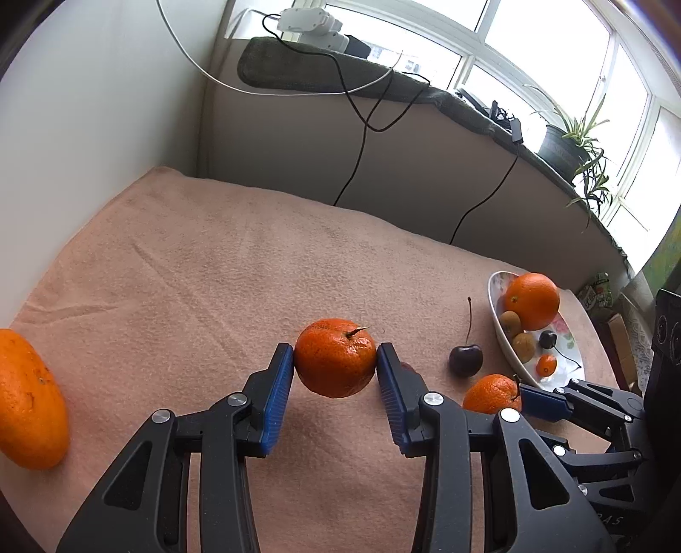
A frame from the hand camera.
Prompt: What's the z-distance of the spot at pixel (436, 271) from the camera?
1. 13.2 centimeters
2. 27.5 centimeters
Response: 2. 27.5 centimeters

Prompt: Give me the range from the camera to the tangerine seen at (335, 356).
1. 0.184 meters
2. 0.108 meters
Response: 2. 0.108 meters

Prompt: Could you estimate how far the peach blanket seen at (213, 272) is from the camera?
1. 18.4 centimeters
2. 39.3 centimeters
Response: 1. 18.4 centimeters

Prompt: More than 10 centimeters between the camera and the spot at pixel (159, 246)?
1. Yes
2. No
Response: 1. Yes

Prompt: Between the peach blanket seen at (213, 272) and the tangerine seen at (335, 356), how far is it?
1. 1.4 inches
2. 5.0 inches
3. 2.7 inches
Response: 2. 5.0 inches

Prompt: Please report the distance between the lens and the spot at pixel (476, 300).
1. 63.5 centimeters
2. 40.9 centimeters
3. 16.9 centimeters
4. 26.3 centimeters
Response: 4. 26.3 centimeters

